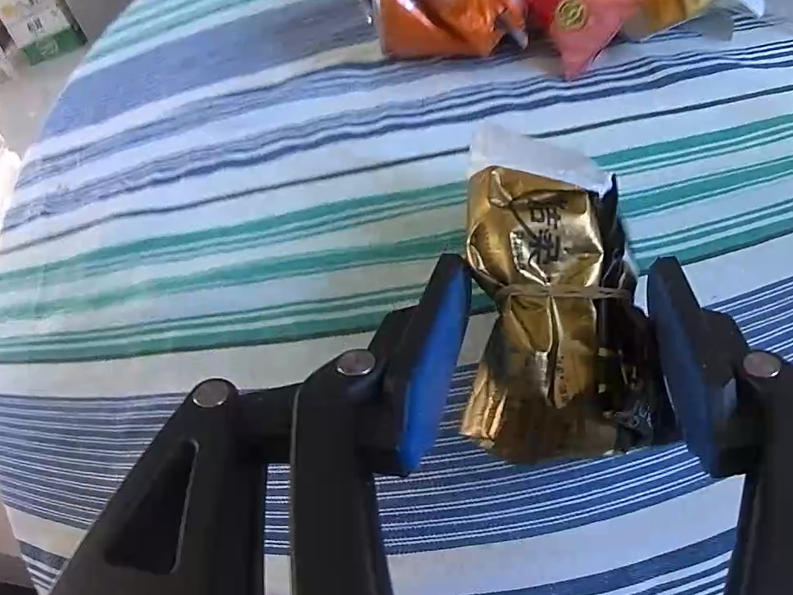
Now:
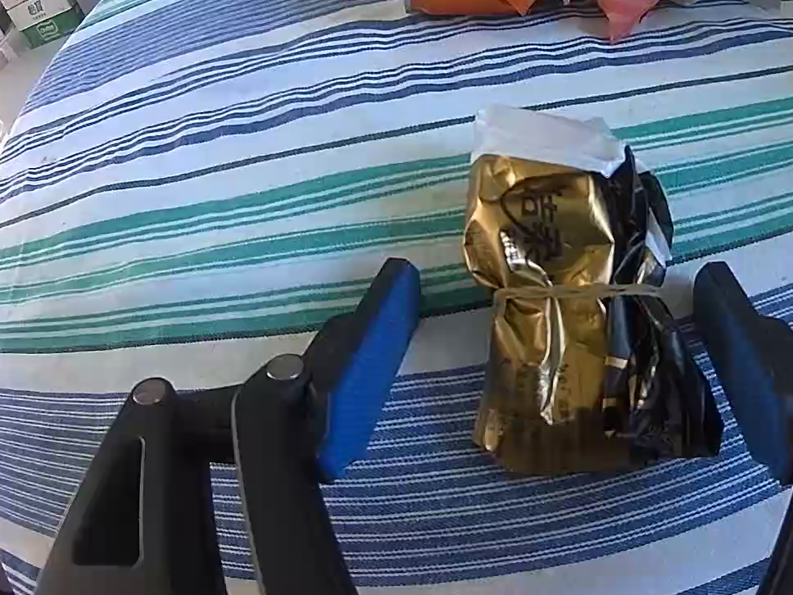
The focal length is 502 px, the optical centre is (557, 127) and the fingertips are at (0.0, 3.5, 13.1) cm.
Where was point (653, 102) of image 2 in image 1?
[604, 135]
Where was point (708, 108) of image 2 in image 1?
[656, 140]
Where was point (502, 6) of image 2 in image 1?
[467, 50]
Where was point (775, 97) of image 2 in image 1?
[720, 128]
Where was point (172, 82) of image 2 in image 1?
[174, 118]
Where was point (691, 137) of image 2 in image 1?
[639, 167]
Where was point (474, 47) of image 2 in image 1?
[444, 88]
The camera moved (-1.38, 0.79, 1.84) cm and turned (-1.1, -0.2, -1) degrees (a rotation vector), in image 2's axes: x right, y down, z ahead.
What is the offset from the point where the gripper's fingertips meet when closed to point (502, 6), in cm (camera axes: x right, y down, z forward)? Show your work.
In image 1: (467, 50)
Lens distortion: small
With the camera's turn undone = (467, 50) rotated by (1.1, 0.2, 1) degrees = (470, 39)
Disparity in y = 39 − 6 = 33 px
Pixels from centre = 39 − 127 = -88 px
Depth = (focal length × move down − pixels from centre × move ahead) ÷ disparity = (502 × 0.79 − (-88) × 1.84) ÷ 33 = (396.58 − (-161.92)) ÷ 33 = 558.5 ÷ 33 = 16.9 cm
Right of the camera = (x − centre x) × depth ÷ focal length = (502 − 557) × 16.9 ÷ 502 = -1.9 cm
Down from the camera = (y − centre y) × depth ÷ focal length = (6 − 127) × 16.9 ÷ 502 = -4.1 cm
From the fingertips = (right, down, depth) − fingertips = (-1.9, -4.1, 16.9) − (0.0, 3.5, 13.1) = (-1.9, -7.6, 3.8) cm
Between the fingers? no
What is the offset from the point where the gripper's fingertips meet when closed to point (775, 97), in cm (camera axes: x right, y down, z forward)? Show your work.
In image 1: (720, 128)
Lens distortion: too large to triangulate
Depth by eye ≈ 15.8 cm
Right of the camera ≈ 7.4 cm
Down from the camera ≈ -1.0 cm
From the fingertips = (right, down, depth) − fingertips = (7.4, -1.0, 15.8) − (0.0, 3.5, 13.1) = (7.4, -4.5, 2.7) cm
Between the fingers? no
